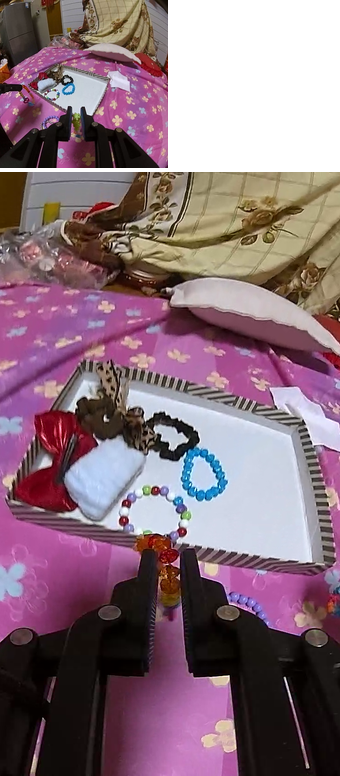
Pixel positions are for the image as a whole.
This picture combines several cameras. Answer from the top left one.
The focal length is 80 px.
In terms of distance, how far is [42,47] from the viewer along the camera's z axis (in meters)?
1.569

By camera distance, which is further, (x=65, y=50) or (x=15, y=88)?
(x=65, y=50)

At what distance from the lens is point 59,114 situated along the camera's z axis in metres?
0.260

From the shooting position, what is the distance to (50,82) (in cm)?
33.5

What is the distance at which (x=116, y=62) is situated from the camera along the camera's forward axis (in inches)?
22.85

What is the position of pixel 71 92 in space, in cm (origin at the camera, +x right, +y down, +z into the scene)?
(-5.3, 3.8, 32.9)

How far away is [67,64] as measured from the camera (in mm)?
540

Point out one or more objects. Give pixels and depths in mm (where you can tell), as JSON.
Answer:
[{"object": "pink flowered cloth", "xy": [136, 109], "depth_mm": 273}, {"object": "white paper", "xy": [119, 81], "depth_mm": 379}, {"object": "pale cushion", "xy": [110, 51], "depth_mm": 493}, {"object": "purple bead bracelet", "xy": [50, 119]}, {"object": "red cushion", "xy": [148, 67]}]

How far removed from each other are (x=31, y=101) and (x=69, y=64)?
34.3cm

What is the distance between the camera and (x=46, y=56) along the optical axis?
0.670 metres

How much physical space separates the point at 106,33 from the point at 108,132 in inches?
40.82

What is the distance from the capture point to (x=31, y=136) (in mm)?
48

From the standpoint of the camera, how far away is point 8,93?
1.028 ft

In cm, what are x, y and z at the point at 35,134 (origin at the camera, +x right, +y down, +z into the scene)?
(-4.5, 4.8, 5.3)

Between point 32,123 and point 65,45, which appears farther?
point 65,45

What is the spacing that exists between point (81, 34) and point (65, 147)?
1135 millimetres

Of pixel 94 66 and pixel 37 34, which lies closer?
pixel 94 66

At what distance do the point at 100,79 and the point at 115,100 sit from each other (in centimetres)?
13.4
